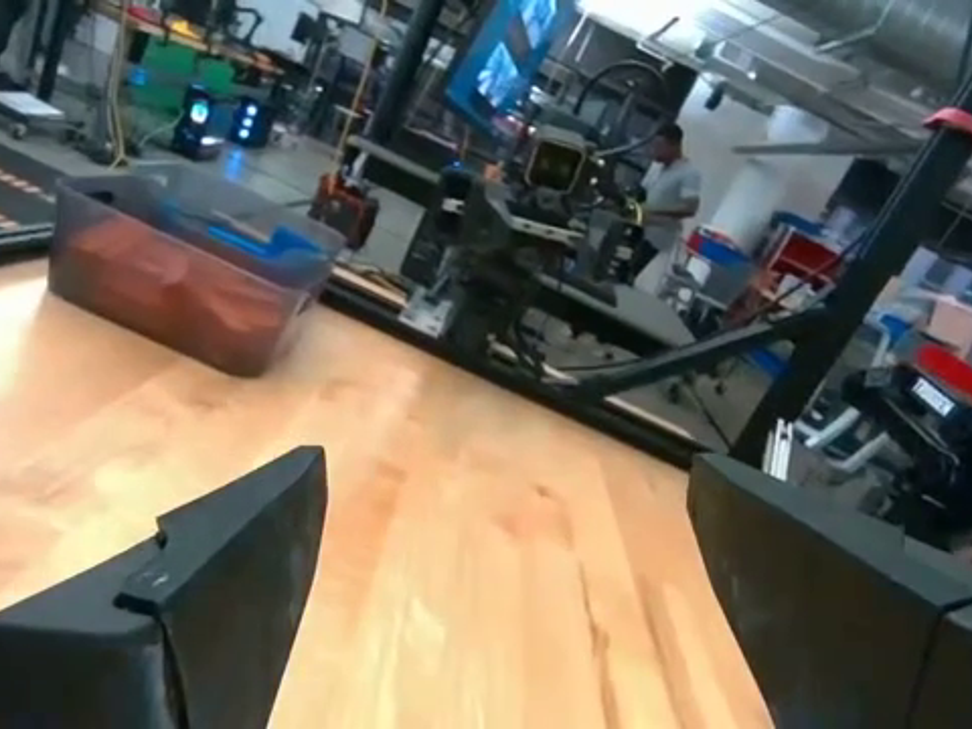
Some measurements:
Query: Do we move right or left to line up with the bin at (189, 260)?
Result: left
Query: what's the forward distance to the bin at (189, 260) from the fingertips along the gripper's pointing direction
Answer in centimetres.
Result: 38.6
